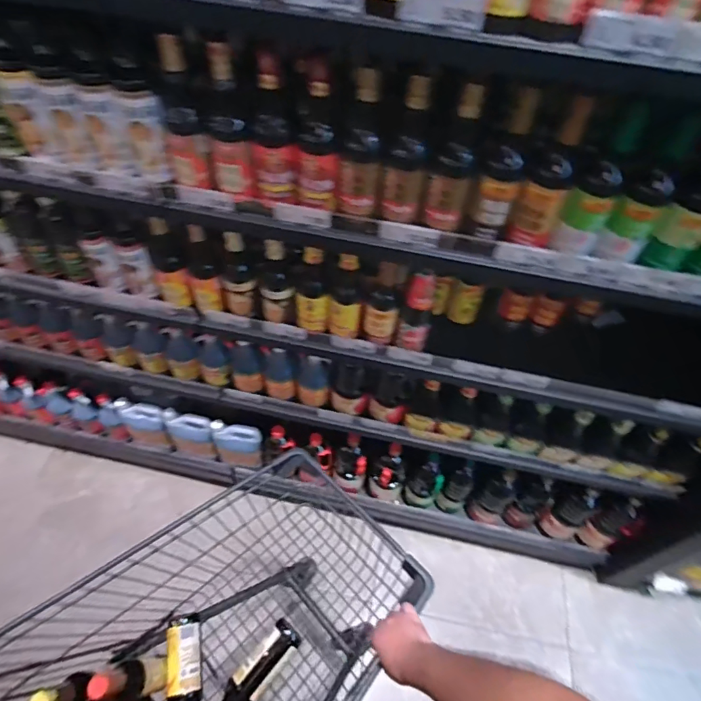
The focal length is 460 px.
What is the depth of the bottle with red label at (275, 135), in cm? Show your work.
Opposite edges: (270, 49), (276, 203)
Actual size: about 22.9 cm
Size in the image = sqrt((276 - 270)^2 + (203 - 49)^2) = 154 px
Depth = focal length * actual size / size in the image = 460 * 22.9 / 154 = 68.4 cm
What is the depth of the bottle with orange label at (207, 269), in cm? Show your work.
Opposite edges: (195, 225), (209, 311)
Actual size: about 17.4 cm
Size in the image = sqrt((209 - 195)^2 + (311 - 225)^2) = 87 px
Depth = focal length * actual size / size in the image = 460 * 17.4 / 87 = 92.0 cm
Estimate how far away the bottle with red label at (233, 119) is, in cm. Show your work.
Opposite edges: (216, 38), (236, 201)
Actual size: about 24.5 cm
Size in the image = sqrt((236 - 216)^2 + (201 - 38)^2) = 164 px
Depth = focal length * actual size / size in the image = 460 * 24.5 / 164 = 68.7 cm
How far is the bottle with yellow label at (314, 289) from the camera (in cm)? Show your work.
Opposite edges: (312, 247), (312, 333)
Actual size: about 17.0 cm
Size in the image = 333 - 247 = 86 px
Depth = focal length * actual size / size in the image = 460 * 17.0 / 86 = 90.9 cm
